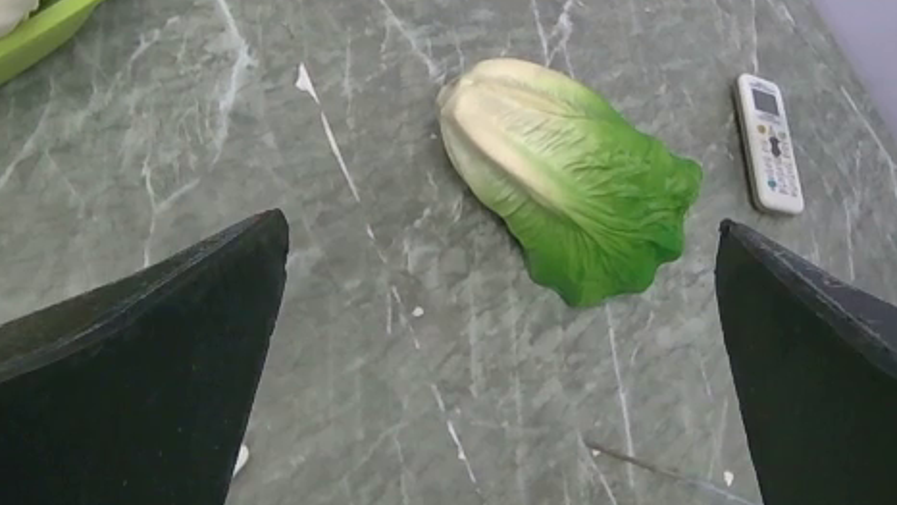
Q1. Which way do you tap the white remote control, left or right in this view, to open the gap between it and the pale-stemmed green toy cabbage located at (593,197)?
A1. Right.

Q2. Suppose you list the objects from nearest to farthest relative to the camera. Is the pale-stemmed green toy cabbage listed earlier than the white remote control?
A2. Yes.

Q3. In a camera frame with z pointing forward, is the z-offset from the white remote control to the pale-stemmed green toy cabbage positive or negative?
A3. Negative.

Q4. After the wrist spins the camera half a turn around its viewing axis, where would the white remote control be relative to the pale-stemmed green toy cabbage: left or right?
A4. Left.

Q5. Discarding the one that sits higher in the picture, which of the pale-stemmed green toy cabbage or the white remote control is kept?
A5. The pale-stemmed green toy cabbage.

